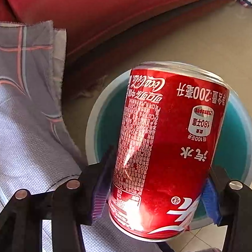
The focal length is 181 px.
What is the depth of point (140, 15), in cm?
48.5
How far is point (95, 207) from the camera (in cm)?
6.9
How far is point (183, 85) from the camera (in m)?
0.078
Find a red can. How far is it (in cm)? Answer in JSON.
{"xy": [170, 150], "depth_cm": 8.0}
